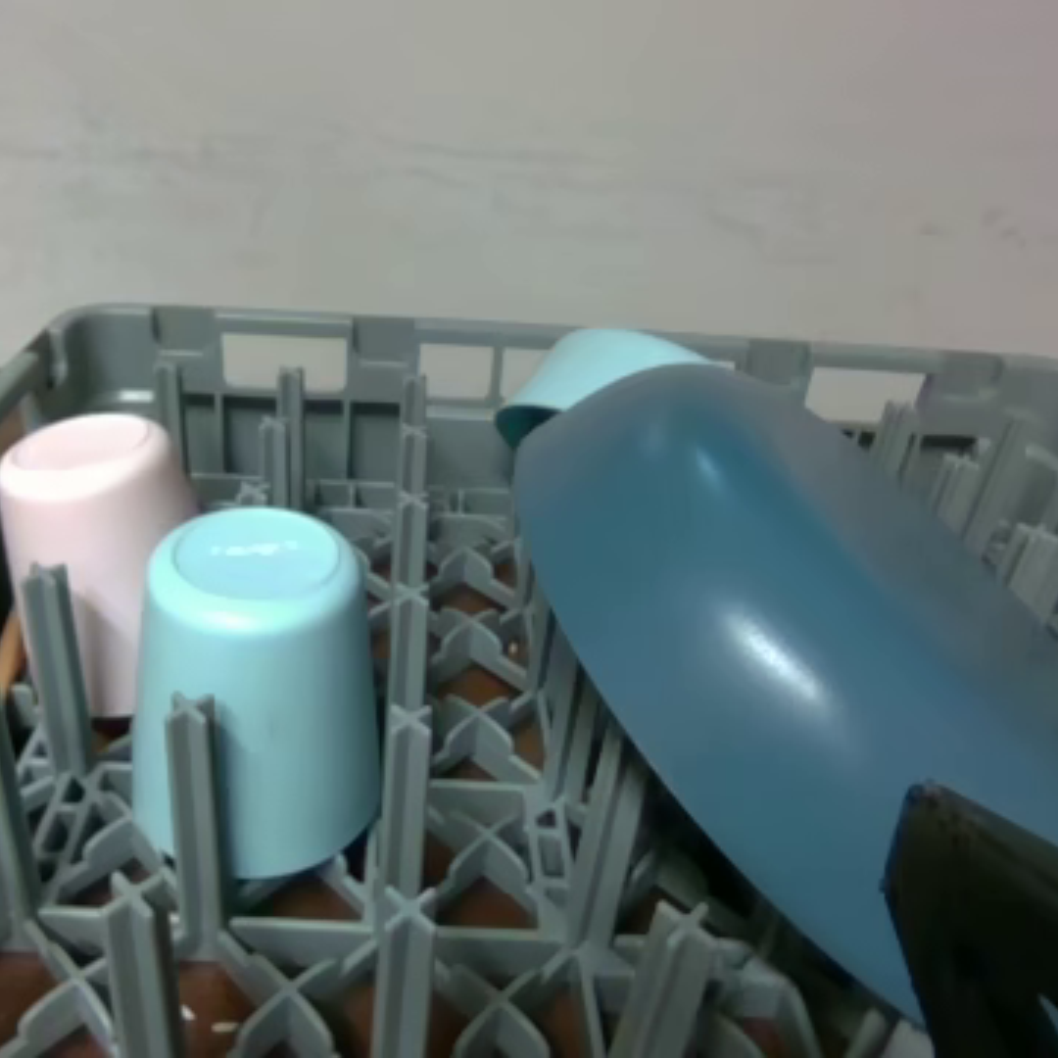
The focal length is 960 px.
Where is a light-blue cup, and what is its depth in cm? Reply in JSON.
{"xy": [254, 627], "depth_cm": 23.1}
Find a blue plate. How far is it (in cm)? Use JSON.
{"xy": [821, 665], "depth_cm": 18.3}
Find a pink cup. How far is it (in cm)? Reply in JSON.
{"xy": [92, 474], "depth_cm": 29.4}
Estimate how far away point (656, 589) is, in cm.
19.6
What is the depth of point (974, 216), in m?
0.553
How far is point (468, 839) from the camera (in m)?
0.292
